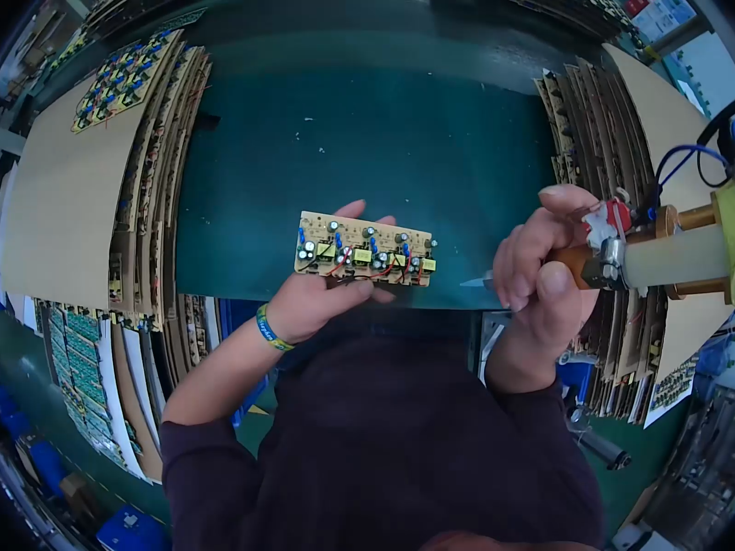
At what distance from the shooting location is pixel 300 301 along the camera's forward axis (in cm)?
25.9

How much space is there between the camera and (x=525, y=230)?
0.14m

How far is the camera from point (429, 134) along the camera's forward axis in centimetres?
33.4

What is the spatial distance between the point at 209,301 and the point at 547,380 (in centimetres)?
83.0

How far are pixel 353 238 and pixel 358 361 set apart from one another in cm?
18.6

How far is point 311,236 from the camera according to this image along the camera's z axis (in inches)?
10.36

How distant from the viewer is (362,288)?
0.26 m

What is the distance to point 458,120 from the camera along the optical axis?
1.097ft

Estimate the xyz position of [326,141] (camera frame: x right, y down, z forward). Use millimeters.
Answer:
(-54, -172, 334)

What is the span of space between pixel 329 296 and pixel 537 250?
18.0cm

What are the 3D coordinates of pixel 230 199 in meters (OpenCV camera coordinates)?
(-0.180, -0.099, 0.331)

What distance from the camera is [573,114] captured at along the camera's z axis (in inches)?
10.24

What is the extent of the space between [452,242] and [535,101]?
296 mm

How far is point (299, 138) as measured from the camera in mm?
332

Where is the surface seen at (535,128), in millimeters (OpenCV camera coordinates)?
(258, -227, 335)

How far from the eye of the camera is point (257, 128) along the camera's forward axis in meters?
0.33
